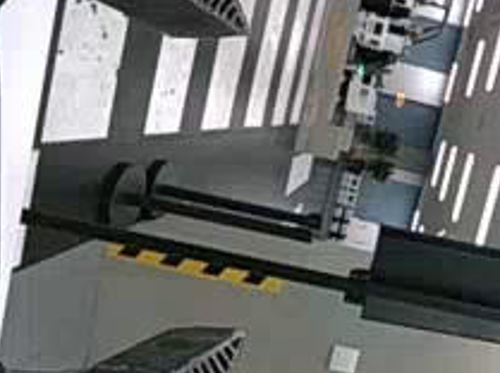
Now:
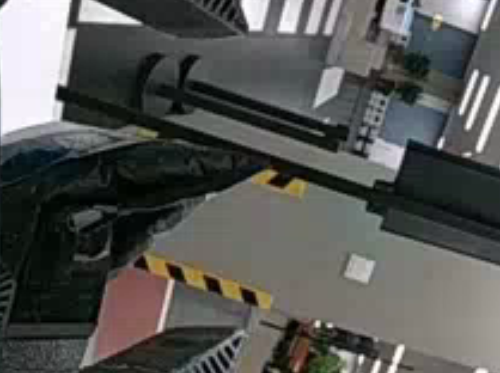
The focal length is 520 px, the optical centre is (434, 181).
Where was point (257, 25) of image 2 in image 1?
[223, 122]
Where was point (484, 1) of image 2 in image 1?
[444, 75]
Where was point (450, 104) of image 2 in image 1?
[422, 176]
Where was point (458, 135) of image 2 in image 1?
[432, 206]
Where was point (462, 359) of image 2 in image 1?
out of view
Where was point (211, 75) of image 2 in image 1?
[179, 178]
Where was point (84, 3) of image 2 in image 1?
[47, 124]
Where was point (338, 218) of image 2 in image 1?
[317, 311]
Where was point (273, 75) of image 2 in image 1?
[243, 169]
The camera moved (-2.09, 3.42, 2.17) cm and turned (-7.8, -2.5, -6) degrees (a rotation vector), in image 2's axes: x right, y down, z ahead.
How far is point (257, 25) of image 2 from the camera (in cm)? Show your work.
In image 1: (223, 122)
Lens distortion: small
Without the rotation = (223, 122) rotated by (7.8, 2.5, 6) degrees = (255, 29)
Parallax in y = 29 - 25 = 4 px, too small to triangulate
Estimated depth ≈ 324.6 cm
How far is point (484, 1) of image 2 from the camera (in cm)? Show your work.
In image 1: (444, 75)
Lens distortion: small
Without the rotation = (444, 75) rotated by (7.8, 2.5, 6) degrees = (483, 1)
Parallax in x = 483 - 484 = -1 px, too small to triangulate
Estimated depth ≈ 867.4 cm
